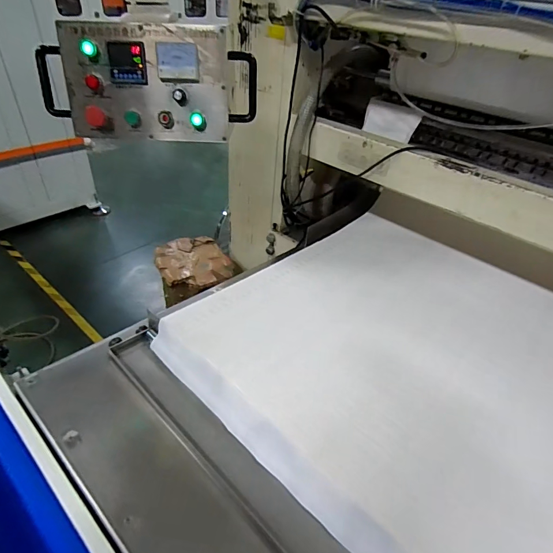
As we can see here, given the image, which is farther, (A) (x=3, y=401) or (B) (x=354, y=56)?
(B) (x=354, y=56)

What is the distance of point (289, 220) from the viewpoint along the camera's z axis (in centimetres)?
147.2

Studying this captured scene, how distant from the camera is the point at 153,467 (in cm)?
67.4

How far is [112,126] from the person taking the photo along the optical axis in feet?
2.59

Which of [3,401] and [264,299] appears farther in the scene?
[264,299]

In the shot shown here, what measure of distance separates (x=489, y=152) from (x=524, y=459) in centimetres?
90.2

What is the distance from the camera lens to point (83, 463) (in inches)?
26.18

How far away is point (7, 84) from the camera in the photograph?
2040 millimetres

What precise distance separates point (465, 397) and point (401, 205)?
2.817 ft

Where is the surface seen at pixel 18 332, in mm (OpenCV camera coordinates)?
(-1111, 240, 1592)

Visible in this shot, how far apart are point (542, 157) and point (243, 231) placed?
1082mm

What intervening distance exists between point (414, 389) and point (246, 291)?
0.47m

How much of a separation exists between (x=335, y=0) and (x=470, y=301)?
0.92 m

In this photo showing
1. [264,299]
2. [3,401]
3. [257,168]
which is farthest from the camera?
[257,168]

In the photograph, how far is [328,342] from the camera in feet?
3.01

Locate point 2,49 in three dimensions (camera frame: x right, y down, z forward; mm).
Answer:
(-1442, -1196, 1943)

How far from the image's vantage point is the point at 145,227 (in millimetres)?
2494

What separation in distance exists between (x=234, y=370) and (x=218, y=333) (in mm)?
100

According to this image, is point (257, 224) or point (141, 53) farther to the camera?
point (257, 224)

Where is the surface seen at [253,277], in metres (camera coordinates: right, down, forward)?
(-0.066, 0.004, 1.038)

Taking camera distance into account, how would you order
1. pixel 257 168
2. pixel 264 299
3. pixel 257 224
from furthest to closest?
pixel 257 224 > pixel 257 168 > pixel 264 299

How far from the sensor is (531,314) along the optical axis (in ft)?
3.60

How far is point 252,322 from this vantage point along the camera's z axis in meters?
0.90
